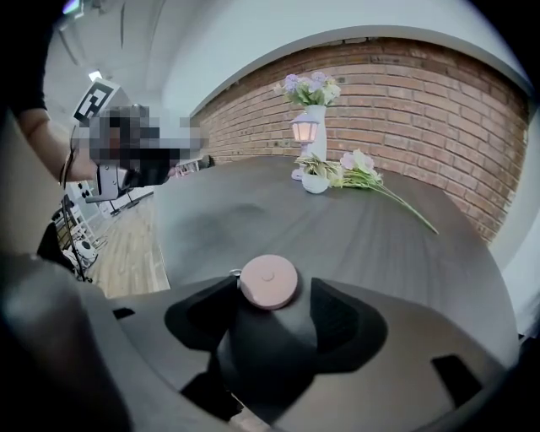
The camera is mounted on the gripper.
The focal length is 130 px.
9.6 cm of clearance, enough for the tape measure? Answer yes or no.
yes
